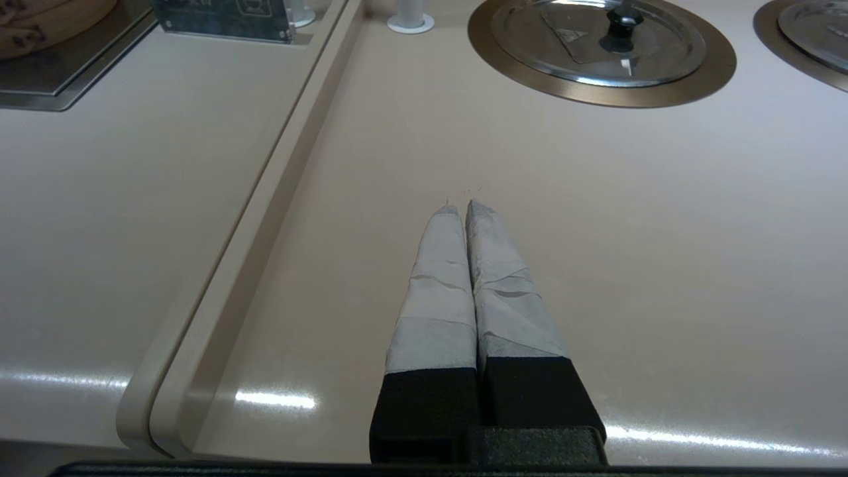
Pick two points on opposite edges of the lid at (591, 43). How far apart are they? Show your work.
Real size: about 23.1 cm
Endpoints: (498, 43), (705, 43)
Size in the image = 705 - 498 = 207 px
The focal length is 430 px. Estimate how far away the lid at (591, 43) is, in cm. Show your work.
Distance = focal length * real size / size in the image = 430 * 23.1 / 207 = 48.0 cm
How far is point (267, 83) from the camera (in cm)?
41.4
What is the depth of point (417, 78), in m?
0.434
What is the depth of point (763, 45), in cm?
48.5
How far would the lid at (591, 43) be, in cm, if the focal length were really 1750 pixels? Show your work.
Distance = focal length * real size / size in the image = 1750 * 23.1 / 207 = 195.3 cm
